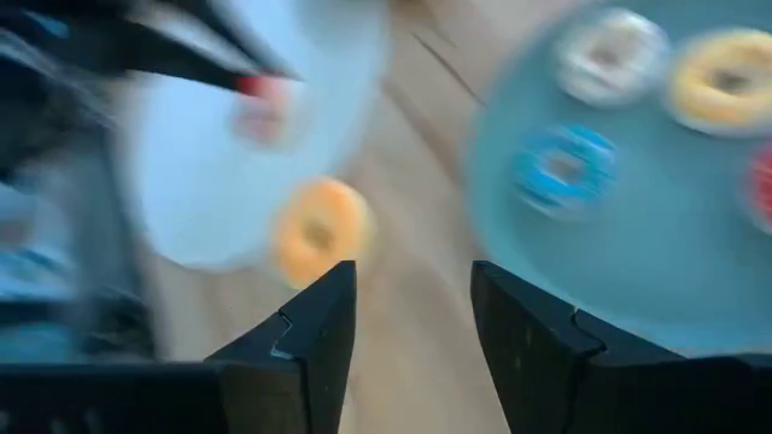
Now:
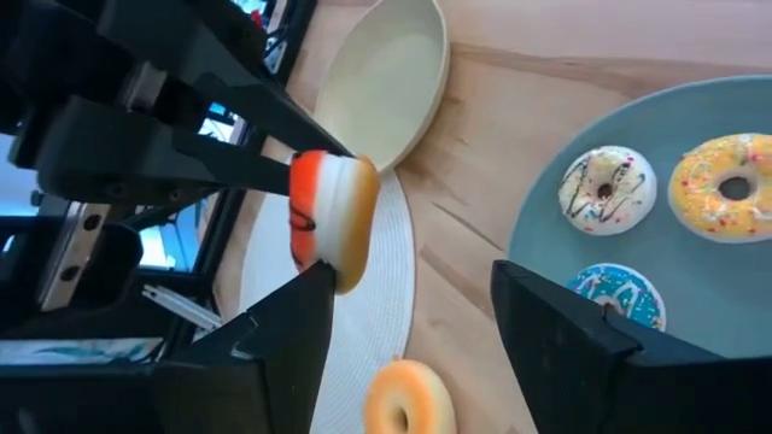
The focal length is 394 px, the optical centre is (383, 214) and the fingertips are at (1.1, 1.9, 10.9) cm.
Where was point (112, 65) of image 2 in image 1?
out of view
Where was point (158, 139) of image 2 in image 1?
out of view
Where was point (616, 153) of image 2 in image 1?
[638, 22]
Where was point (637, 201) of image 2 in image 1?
[640, 74]
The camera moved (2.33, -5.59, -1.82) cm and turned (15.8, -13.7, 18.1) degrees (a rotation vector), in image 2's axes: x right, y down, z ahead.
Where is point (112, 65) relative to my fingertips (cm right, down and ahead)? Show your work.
Match in image 1: out of view, so can't triangulate
Estimated depth ≈ 12.0 cm
Right of the camera = (x - centre x) * depth / focal length = (112 - 383) * 12.0 / 394 = -8.3 cm
Down from the camera = (y - centre y) * depth / focal length = (65 - 214) * 12.0 / 394 = -4.5 cm
Offset = (right, down, depth) - fingertips = (-8.3, -4.5, 12.0) - (1.1, 1.9, 10.9) = (-9.4, -6.4, 1.1) cm
Between the fingers? no
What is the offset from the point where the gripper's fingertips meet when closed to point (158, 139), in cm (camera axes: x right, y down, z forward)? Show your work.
Match in image 1: out of view, so can't triangulate
Estimated depth ≈ 11.5 cm
Right of the camera = (x - centre x) * depth / focal length = (158 - 383) * 11.5 / 394 = -6.6 cm
Down from the camera = (y - centre y) * depth / focal length = (139 - 214) * 11.5 / 394 = -2.2 cm
Offset = (right, down, depth) - fingertips = (-6.6, -2.2, 11.5) - (1.1, 1.9, 10.9) = (-7.7, -4.1, 0.6) cm
Between the fingers? no
